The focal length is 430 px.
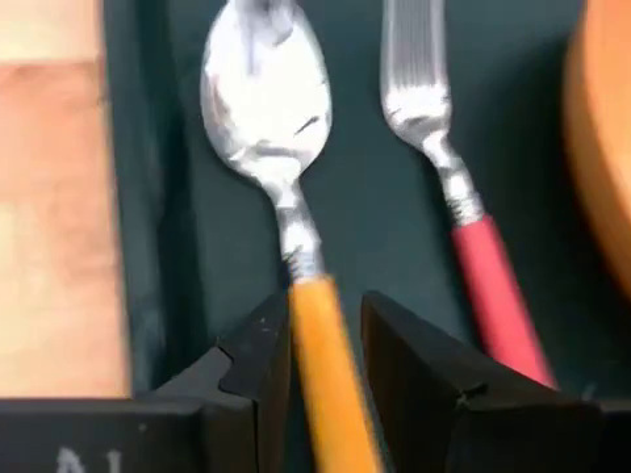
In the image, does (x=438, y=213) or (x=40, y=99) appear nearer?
(x=40, y=99)

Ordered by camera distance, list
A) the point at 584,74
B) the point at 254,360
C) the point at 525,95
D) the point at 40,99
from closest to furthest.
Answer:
the point at 254,360 → the point at 40,99 → the point at 584,74 → the point at 525,95

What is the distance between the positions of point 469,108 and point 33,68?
0.501 feet

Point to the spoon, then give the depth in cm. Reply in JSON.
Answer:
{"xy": [262, 97], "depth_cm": 13.2}

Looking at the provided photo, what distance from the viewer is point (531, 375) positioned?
0.450 feet

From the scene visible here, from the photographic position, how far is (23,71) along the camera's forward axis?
12.2cm

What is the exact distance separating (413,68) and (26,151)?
13.4cm

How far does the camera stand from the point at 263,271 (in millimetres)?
130

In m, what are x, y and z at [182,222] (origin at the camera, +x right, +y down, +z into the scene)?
(-0.040, -0.004, 0.126)

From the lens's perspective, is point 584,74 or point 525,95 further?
point 525,95

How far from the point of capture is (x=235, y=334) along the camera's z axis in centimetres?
7.9

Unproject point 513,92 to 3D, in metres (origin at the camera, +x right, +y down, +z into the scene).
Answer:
(0.080, -0.058, 0.178)

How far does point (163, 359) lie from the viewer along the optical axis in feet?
0.349

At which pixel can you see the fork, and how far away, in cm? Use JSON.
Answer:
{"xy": [455, 171], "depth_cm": 15.5}

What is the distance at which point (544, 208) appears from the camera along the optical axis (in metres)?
0.167

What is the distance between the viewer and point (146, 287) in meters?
0.107

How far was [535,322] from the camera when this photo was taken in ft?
0.497

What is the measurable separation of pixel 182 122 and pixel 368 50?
78mm
